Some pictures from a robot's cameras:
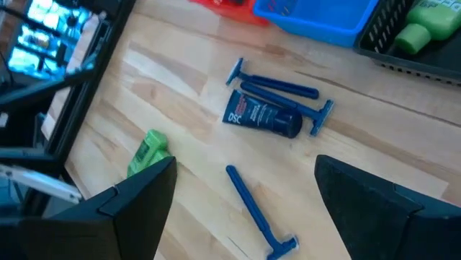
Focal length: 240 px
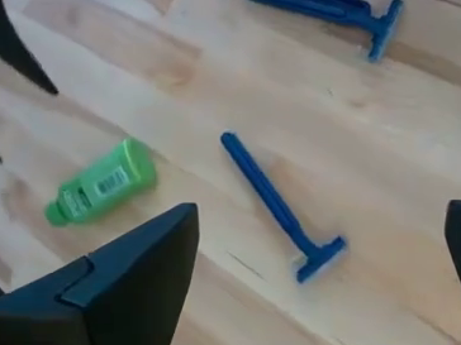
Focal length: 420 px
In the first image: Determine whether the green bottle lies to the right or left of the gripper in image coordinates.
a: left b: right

b

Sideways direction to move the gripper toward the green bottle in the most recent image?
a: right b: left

b

